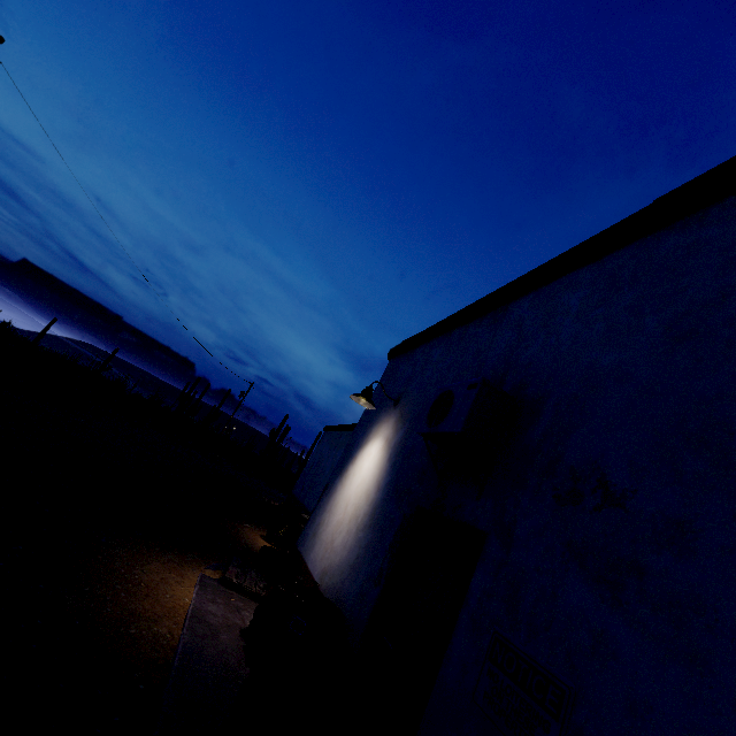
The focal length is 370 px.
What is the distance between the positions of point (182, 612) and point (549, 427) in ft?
14.7

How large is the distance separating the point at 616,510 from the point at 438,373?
3.29m

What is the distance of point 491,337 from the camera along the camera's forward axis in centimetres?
436

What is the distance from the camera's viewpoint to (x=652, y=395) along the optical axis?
2.16 meters

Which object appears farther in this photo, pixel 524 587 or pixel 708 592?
pixel 524 587

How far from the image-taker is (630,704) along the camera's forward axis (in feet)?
4.95

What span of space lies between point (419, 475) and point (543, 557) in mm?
1929

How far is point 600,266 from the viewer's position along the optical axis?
3.26 metres

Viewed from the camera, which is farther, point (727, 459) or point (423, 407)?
point (423, 407)

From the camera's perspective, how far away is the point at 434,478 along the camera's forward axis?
3768 millimetres

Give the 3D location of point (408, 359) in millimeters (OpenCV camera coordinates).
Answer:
(751, -159, 6766)

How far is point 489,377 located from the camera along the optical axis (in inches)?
154

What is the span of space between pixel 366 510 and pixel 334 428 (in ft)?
38.1

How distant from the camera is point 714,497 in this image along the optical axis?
164 cm

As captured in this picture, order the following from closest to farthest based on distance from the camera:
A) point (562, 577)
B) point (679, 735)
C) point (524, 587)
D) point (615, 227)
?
1. point (679, 735)
2. point (562, 577)
3. point (524, 587)
4. point (615, 227)

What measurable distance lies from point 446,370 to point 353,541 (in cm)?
250

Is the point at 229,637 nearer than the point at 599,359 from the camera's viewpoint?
No

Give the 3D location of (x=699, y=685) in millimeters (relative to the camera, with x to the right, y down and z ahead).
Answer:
(1233, 1181, 1367)

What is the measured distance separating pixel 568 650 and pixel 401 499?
2.38 metres

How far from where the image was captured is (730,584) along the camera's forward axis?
1.44 metres

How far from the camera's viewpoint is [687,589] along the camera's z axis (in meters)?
1.55

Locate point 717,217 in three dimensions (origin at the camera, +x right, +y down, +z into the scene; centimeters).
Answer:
(232, -100, 245)

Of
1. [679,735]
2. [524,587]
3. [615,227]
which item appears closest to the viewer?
[679,735]
